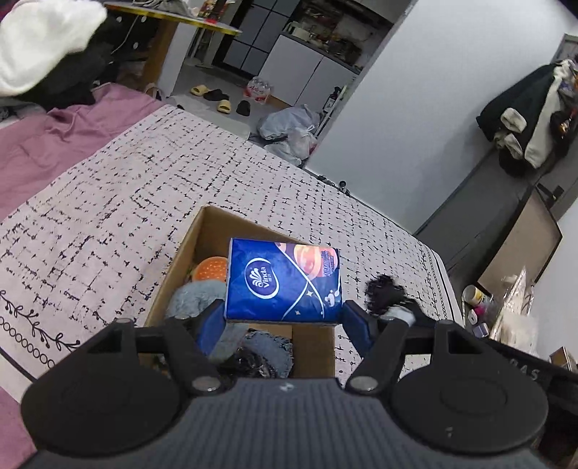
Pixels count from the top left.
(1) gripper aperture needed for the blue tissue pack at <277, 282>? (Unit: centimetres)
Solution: 6.5
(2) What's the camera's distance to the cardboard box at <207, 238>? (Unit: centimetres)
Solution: 30.4
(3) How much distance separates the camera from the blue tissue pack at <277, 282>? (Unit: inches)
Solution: 5.8
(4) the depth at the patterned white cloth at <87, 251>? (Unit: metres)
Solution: 0.249
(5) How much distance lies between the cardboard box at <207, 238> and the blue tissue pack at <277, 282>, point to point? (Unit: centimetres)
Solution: 18.0
